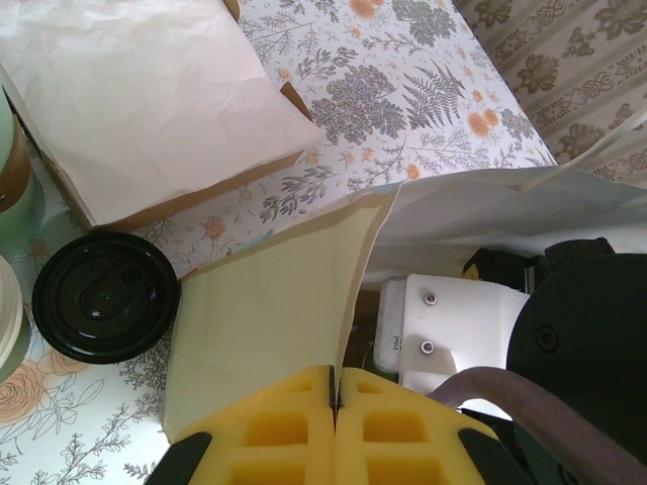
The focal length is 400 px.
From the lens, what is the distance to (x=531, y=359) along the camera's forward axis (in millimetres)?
88

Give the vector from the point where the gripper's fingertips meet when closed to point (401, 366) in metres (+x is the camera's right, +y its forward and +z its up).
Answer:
(0.028, 0.063, -0.015)

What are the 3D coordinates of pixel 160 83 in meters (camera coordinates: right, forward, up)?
(-0.139, 0.325, 0.133)

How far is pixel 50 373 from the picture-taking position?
27.0 cm

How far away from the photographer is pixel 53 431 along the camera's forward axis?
26.2cm

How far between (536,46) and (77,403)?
79.8 centimetres

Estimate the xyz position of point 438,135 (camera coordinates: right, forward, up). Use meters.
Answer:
(0.152, 0.538, 0.147)

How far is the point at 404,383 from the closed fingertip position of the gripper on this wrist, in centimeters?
7.0

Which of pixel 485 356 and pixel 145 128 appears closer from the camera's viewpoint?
pixel 485 356

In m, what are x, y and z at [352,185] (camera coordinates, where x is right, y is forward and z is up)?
(0.028, 0.443, 0.065)

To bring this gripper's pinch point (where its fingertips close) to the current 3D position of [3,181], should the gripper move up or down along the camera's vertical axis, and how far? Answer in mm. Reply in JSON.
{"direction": "up", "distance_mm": 67}

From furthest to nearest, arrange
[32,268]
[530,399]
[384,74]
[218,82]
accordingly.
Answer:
[384,74] → [218,82] → [32,268] → [530,399]

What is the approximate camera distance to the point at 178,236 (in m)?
0.338

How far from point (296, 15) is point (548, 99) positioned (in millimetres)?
477

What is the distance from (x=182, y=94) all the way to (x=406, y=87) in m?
0.323

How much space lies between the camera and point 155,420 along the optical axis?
0.291m

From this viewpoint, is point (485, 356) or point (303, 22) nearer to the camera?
point (485, 356)

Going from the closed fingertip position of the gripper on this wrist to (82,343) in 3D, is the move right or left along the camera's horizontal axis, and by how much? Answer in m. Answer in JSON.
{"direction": "left", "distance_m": 0.165}

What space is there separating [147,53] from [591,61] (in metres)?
0.653

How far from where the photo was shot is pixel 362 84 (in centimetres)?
49.9

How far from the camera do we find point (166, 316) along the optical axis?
284mm

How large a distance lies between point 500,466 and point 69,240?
13.05 inches

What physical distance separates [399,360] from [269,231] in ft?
0.792

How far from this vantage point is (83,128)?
0.286m

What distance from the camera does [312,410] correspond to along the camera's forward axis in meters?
0.071

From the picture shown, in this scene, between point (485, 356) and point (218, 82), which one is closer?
point (485, 356)

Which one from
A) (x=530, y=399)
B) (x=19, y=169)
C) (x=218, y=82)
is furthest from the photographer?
(x=218, y=82)
